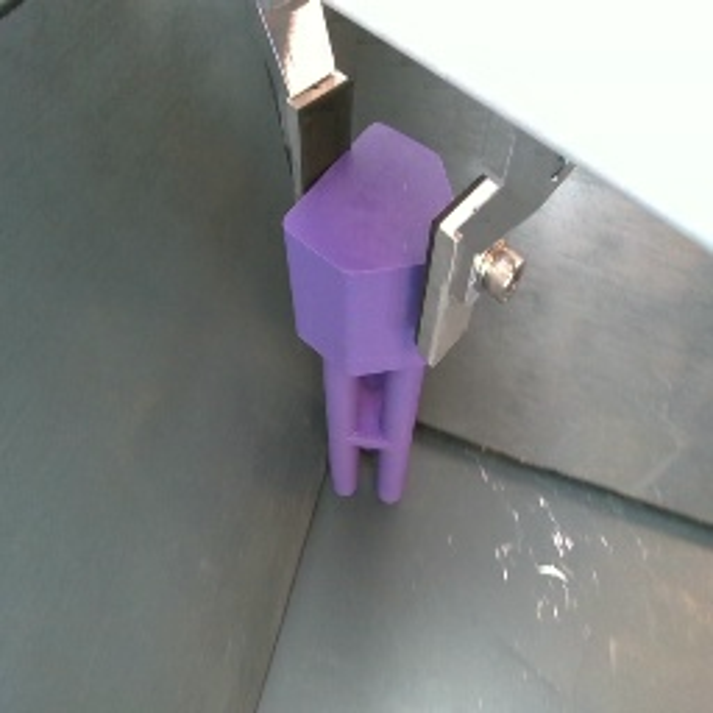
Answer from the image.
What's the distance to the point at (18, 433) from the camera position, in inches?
approximately 5.9 in
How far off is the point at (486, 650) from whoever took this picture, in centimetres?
approximately 21.6 cm
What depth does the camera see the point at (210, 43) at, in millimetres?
approximately 232 mm
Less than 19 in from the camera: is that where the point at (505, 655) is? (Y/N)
Y
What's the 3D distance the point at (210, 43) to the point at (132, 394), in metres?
approximately 0.148 m
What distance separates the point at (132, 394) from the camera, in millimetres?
approximately 180 mm
